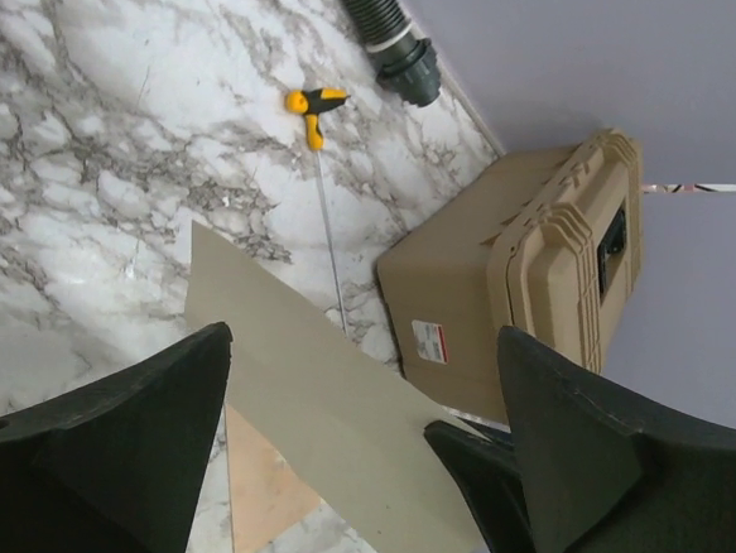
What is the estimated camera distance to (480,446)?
0.208m

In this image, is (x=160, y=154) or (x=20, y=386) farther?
(x=160, y=154)

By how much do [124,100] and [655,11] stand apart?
548 millimetres

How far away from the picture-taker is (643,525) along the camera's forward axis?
65 millimetres

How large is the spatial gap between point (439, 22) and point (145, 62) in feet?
1.322

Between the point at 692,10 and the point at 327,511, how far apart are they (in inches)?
26.57

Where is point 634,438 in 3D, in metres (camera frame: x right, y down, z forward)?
(0.037, 0.022, 0.066)

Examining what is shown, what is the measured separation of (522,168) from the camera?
2.381 ft

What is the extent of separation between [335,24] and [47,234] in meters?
0.339

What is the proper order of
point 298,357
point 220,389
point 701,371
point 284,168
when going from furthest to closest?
point 701,371, point 284,168, point 298,357, point 220,389

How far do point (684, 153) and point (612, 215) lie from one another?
0.298 meters

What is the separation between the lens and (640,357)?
2.636 ft

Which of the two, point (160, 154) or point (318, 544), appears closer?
point (160, 154)

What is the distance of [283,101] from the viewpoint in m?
0.452

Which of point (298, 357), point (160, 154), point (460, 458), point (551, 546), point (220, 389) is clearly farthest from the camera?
point (160, 154)

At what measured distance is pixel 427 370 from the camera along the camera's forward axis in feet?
1.964

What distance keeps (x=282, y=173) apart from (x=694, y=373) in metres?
0.706

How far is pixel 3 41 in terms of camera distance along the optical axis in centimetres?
28.6

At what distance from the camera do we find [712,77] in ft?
1.958

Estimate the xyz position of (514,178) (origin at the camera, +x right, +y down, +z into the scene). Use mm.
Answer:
(208, -139, 695)

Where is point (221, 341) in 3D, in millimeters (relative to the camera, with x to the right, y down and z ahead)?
(-41, 18, 141)

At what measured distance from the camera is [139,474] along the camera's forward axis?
0.095 metres

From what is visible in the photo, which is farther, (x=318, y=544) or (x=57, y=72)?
(x=318, y=544)
